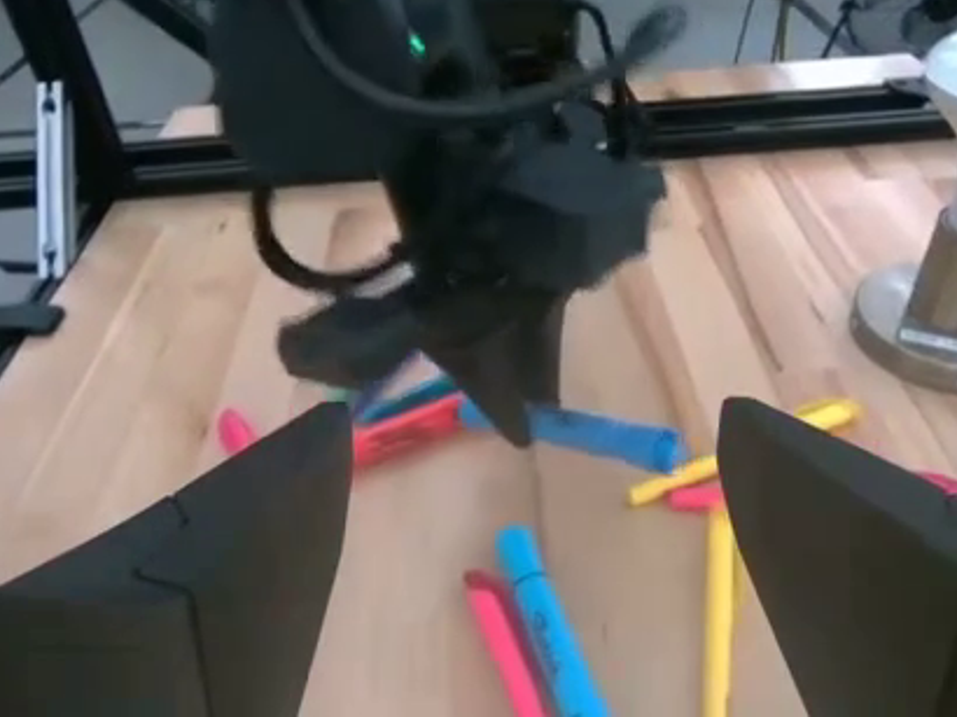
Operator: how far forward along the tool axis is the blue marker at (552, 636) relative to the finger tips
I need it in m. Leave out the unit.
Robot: 0.141
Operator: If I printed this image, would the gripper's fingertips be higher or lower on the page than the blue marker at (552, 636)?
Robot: higher
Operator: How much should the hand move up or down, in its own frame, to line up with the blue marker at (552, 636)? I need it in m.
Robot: 0.176 down
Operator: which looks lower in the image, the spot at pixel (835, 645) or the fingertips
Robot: the spot at pixel (835, 645)
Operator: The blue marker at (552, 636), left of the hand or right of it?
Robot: right
